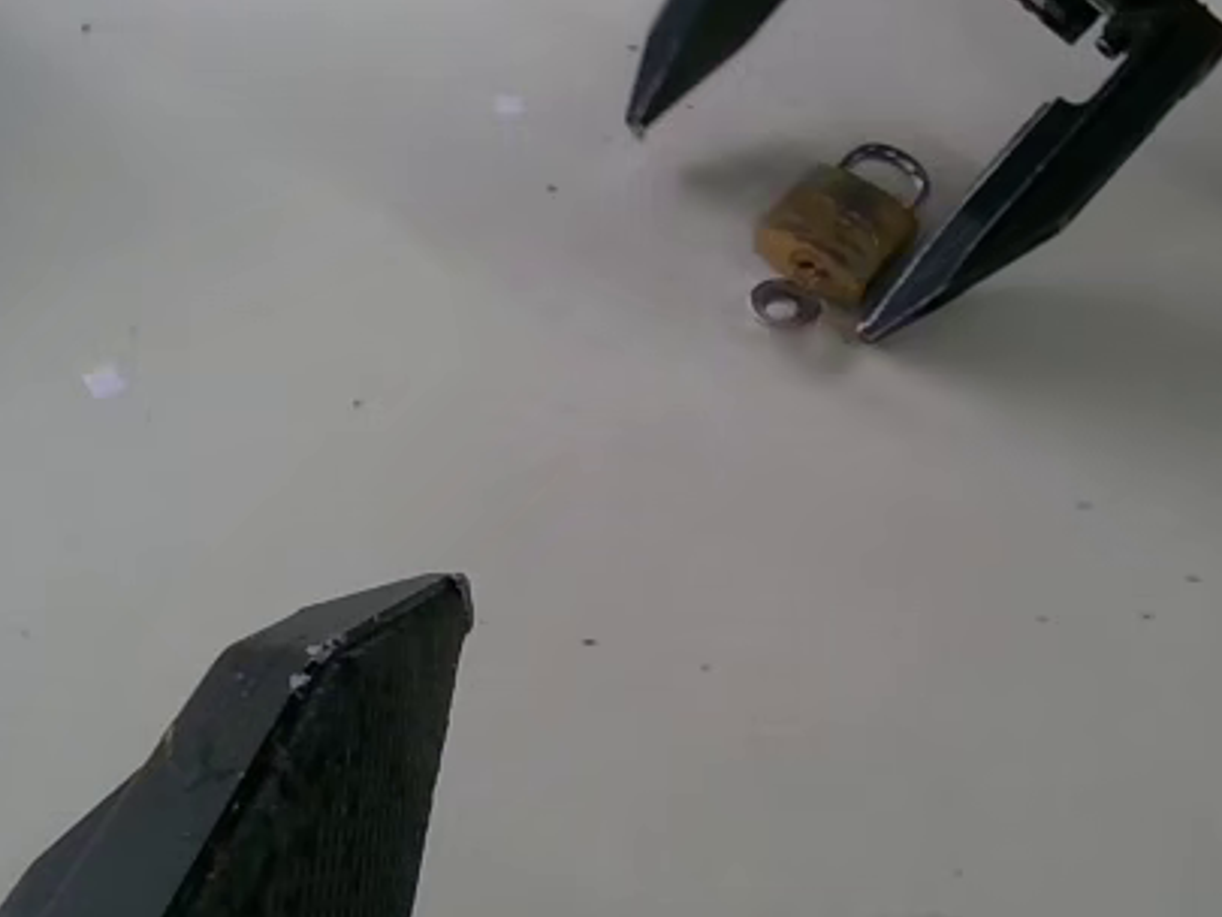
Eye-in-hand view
Give me the width of the padlock at pixel x=840, y=230, please.
Answer: ~2.3 centimetres
